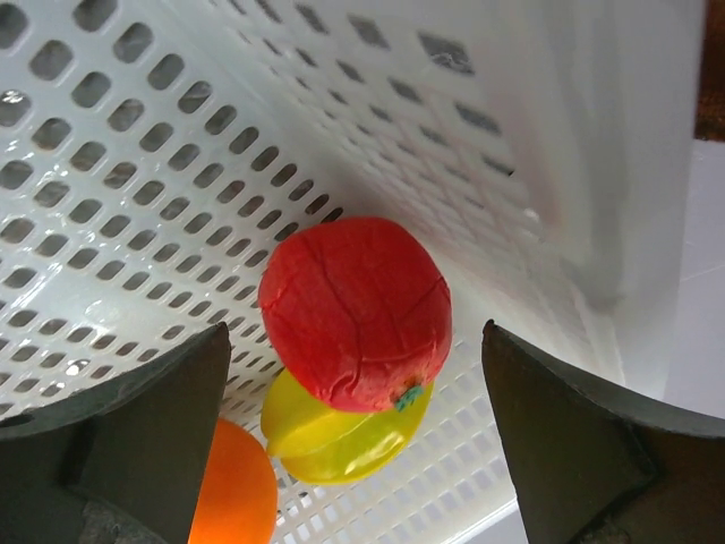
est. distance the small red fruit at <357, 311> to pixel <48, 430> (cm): 8.1
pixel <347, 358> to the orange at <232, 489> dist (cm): 9.0
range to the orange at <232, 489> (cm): 17.7
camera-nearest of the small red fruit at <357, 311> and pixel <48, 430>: pixel <48, 430>
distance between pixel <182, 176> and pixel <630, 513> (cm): 13.5
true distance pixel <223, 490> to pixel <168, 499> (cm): 8.2
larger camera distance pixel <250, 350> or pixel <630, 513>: pixel <250, 350>
